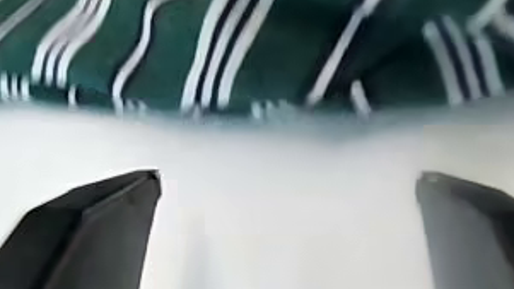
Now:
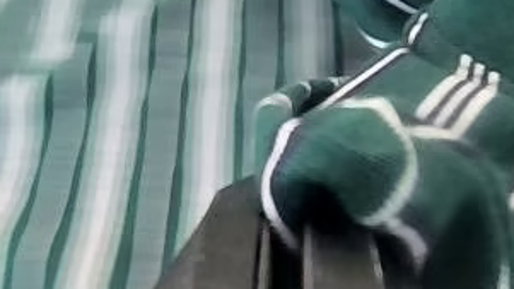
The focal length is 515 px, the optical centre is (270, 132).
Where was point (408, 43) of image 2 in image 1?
moved
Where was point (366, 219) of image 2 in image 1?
moved
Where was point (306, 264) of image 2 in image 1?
on the gripper
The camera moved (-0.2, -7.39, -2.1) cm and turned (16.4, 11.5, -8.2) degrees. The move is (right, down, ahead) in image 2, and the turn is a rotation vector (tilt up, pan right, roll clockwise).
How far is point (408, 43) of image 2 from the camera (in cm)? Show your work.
Same point in image 1: it moved, so can't triangulate
Estimated depth ≈ 11.6 cm
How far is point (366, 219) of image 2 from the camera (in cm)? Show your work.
Same point in image 1: it moved, so can't triangulate
Estimated depth ≈ 6.8 cm
